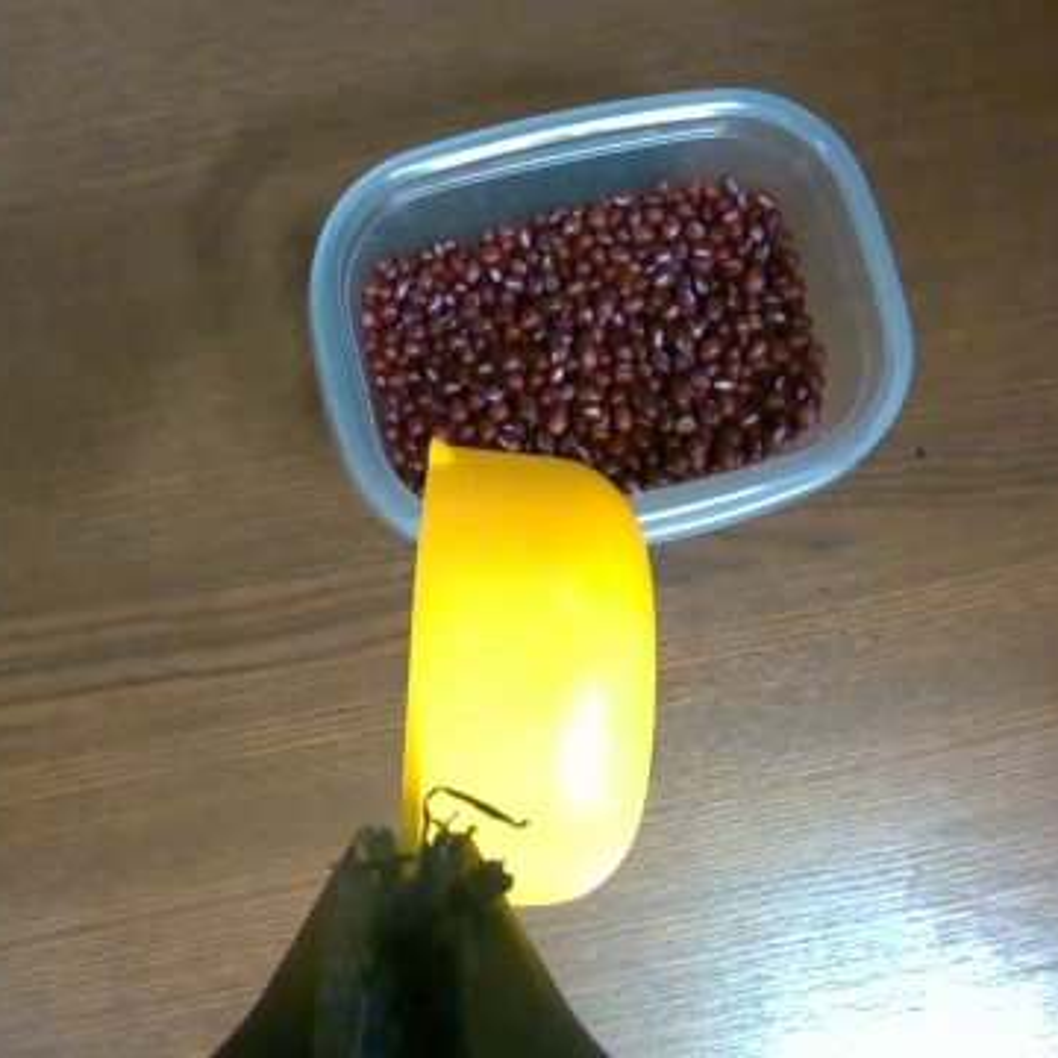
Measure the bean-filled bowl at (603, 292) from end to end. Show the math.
Actual size: about 16.2 cm
Edge pixels: (320, 389), (892, 267)
Size in the image = sqrt((892 - 320)^2 + (389 - 267)^2) = 585 px
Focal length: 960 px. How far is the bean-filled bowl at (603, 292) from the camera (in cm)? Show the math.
Depth = focal length * actual size / size in the image = 960 * 16.2 / 585 = 26.6 cm
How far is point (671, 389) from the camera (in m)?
0.29
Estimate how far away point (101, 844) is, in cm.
31.0
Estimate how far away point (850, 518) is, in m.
0.33
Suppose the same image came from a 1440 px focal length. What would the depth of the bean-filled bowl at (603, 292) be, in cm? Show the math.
Depth = focal length * actual size / size in the image = 1440 * 16.2 / 585 = 39.9 cm
